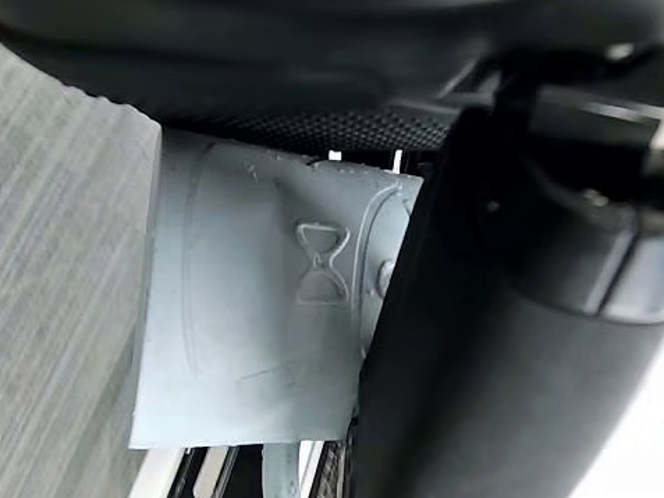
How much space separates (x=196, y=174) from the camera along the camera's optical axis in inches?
2.99

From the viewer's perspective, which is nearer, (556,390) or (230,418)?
(556,390)

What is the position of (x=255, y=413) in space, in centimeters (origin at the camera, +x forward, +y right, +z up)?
(7.9, -1.5, -3.2)

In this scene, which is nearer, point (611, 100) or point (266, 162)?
point (611, 100)

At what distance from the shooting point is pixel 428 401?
2.16 inches

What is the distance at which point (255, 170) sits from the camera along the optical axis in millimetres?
79

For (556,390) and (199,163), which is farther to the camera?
(199,163)

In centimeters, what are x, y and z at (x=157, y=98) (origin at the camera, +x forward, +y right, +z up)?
(5.8, -2.3, 2.0)

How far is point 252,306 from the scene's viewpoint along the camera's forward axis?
0.256 ft

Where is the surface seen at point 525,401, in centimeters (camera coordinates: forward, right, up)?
(5.0, 2.4, -1.9)

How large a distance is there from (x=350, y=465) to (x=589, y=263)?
54mm

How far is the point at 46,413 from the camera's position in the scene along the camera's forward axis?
0.801m

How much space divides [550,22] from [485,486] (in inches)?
2.26

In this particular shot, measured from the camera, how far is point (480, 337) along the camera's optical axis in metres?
0.049

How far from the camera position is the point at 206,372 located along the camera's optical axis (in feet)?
0.250

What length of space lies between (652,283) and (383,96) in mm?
36

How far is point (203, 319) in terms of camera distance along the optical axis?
76 millimetres

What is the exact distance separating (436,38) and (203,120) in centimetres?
3.9

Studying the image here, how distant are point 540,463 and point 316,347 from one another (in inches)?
1.62

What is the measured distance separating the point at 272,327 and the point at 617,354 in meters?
0.054

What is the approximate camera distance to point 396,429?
0.196 ft
